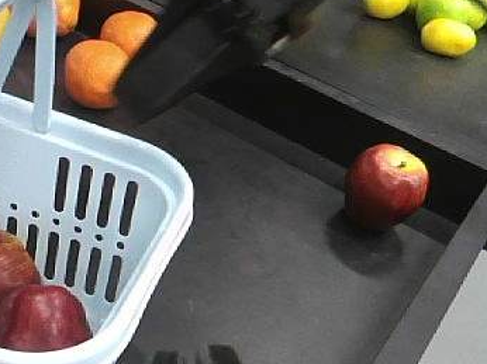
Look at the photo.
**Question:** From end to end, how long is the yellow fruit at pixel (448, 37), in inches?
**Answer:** Best guess, 3.2 in.

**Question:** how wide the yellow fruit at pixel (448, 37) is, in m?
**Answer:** It measures about 0.053 m.

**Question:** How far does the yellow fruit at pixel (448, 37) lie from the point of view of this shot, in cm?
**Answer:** Looks like 103.0 cm.

